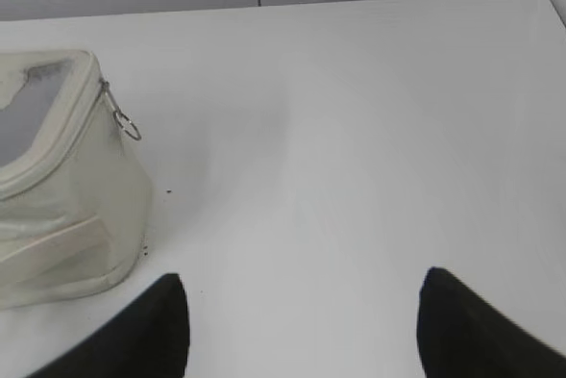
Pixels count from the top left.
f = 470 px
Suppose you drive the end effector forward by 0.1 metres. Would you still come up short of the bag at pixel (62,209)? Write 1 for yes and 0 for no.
1
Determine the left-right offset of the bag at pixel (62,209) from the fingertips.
left by 157 millimetres
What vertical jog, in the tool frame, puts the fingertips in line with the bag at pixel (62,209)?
down by 56 millimetres
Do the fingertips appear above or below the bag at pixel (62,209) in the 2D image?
below
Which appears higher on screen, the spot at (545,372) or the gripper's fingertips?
the gripper's fingertips
